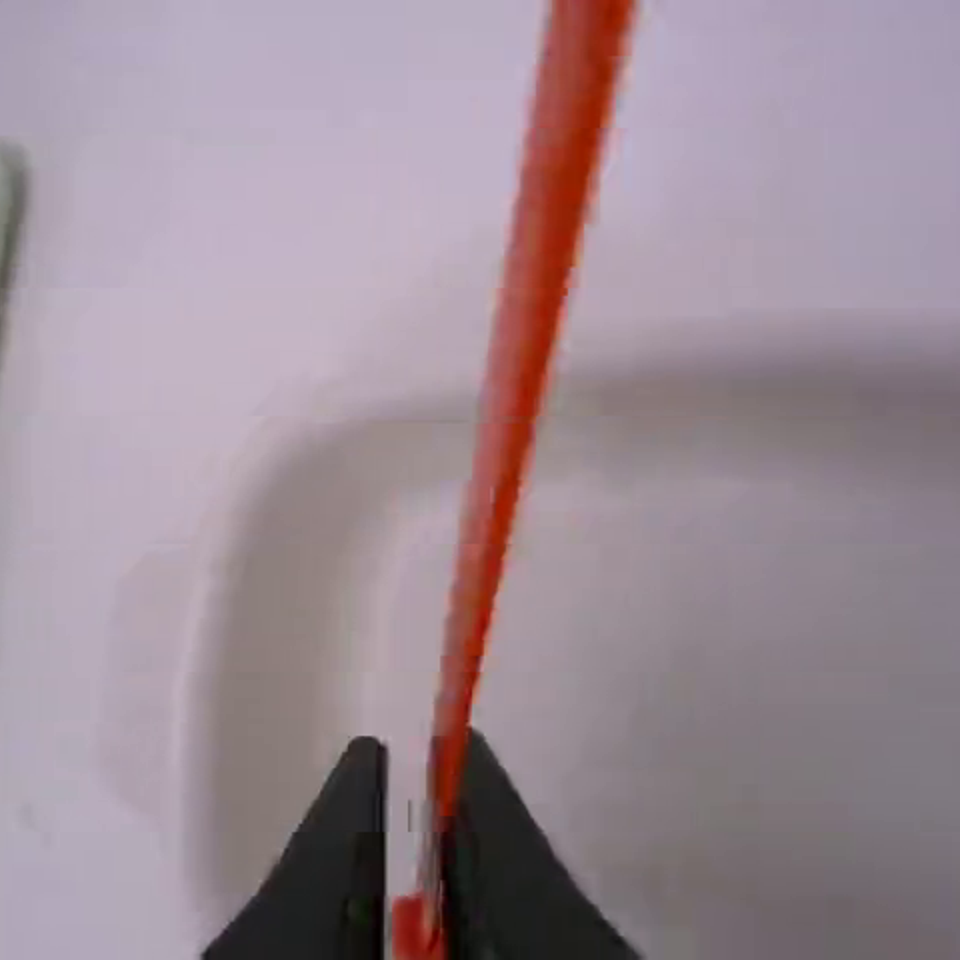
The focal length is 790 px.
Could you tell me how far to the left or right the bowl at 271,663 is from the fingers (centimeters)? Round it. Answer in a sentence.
With respect to the gripper tips, the lateral displacement of the bowl at 271,663 is 3 cm left.
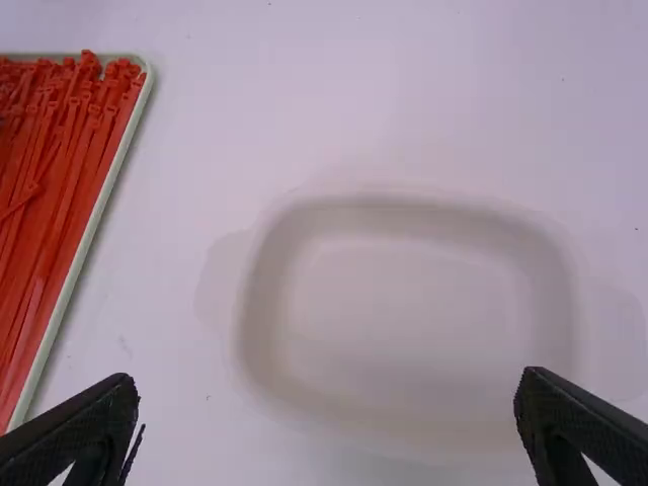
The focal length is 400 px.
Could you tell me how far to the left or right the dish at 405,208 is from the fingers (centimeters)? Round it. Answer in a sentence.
With respect to the gripper tips, the lateral displacement of the dish at 405,208 is 5 cm right.
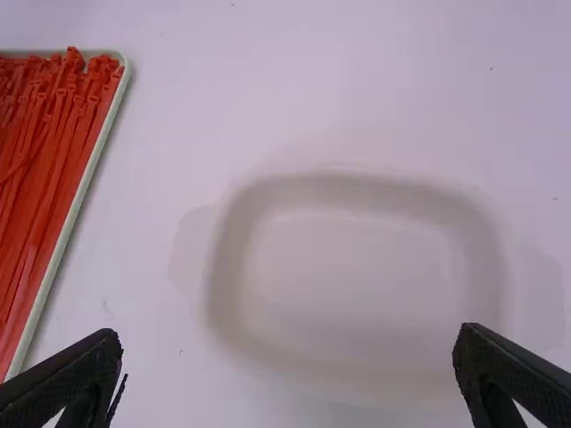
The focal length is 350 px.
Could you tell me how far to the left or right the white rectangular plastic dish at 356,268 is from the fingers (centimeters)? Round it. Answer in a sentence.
With respect to the gripper tips, the lateral displacement of the white rectangular plastic dish at 356,268 is 5 cm right.
